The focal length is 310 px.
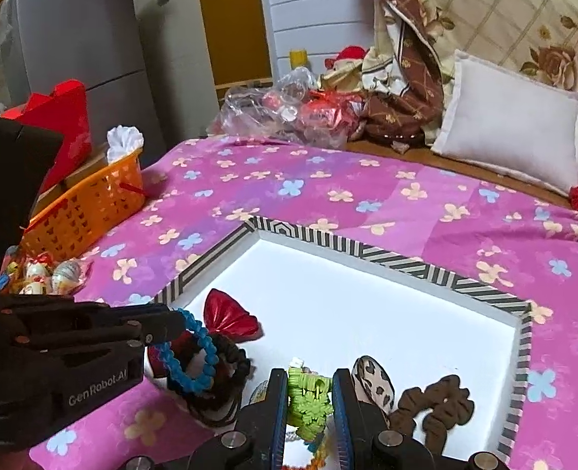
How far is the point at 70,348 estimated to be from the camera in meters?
0.095

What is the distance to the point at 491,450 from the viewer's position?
144 mm

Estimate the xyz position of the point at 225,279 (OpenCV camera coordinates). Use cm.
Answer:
(-7.3, 5.0, 35.3)

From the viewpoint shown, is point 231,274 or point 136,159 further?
point 136,159

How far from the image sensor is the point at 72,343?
3.94 inches

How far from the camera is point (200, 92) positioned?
1433 mm

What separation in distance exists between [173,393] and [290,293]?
0.154 meters

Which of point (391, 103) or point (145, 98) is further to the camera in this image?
point (145, 98)

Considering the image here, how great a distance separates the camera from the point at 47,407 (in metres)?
0.064

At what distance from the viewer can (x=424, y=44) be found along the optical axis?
2.269ft

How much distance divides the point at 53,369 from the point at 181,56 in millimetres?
1688

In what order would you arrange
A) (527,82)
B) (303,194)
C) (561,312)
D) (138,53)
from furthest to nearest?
(138,53) → (527,82) → (303,194) → (561,312)

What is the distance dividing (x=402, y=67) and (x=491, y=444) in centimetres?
87.5

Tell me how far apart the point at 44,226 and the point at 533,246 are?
741 millimetres

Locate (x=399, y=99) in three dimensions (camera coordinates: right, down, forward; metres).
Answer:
(0.282, -0.374, 0.744)

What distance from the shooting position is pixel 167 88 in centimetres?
152.5

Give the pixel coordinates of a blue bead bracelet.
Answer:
[194, 360]

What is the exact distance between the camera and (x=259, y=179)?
0.596 metres
